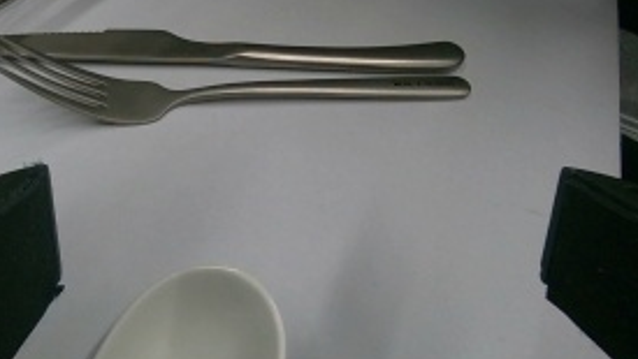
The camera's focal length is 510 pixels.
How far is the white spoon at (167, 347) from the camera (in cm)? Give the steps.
True span ≈ 4.9 cm
Opposite edges: (100, 347), (284, 347)
Apparent span = 284 − 100 = 184 px
Depth = focal length × true span ÷ apparent span = 510 × 4.9 ÷ 184 = 13.6 cm
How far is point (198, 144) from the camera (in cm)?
18.9
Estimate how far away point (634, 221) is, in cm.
6.8
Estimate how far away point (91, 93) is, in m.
0.191
